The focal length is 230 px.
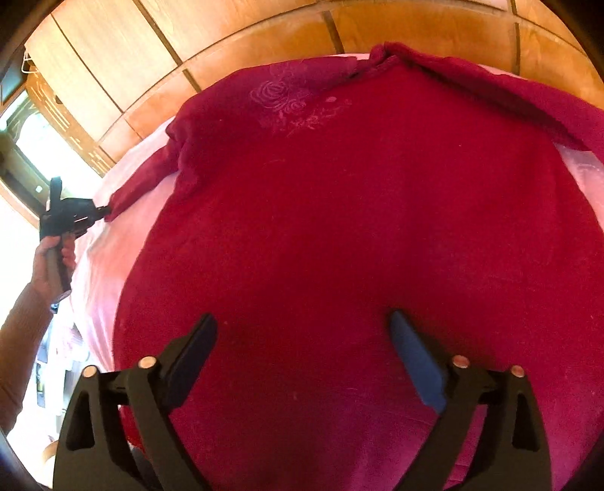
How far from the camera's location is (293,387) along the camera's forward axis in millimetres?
95

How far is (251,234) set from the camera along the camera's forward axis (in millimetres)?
146

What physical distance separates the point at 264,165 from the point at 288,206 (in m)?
0.06

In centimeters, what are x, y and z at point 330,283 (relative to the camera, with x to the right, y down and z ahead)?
(1.5, 1.5, 11.4)

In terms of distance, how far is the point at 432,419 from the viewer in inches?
2.66

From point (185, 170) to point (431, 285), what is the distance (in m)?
0.23

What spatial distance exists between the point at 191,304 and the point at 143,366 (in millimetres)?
73

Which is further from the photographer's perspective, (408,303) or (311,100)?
(311,100)

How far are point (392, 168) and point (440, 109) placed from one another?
0.323 ft

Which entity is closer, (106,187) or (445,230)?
(445,230)

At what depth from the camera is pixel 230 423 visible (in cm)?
9.3

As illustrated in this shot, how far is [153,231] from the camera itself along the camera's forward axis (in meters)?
0.19

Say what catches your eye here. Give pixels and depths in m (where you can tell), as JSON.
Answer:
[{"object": "dark red knit sweater", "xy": [358, 212], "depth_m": 0.129}, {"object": "bright doorway", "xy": [34, 152]}]

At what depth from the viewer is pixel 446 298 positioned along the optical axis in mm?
91

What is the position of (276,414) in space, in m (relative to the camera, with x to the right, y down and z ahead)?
(-0.011, 0.076, 0.091)

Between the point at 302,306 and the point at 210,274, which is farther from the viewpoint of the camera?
the point at 210,274

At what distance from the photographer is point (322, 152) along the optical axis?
0.16m

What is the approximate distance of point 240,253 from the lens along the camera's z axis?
14.1 cm
